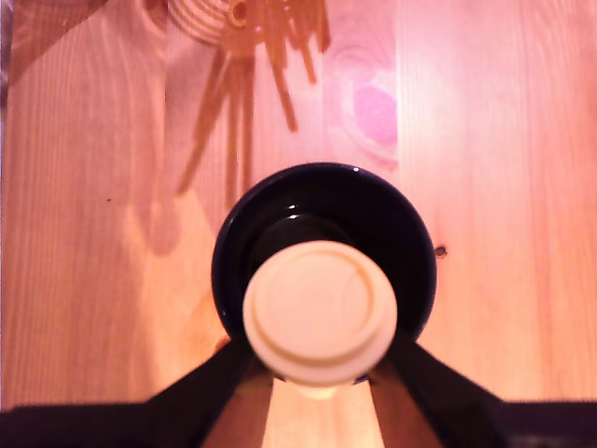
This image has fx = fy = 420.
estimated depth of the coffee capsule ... 0.09 m
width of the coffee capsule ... 0.04 m
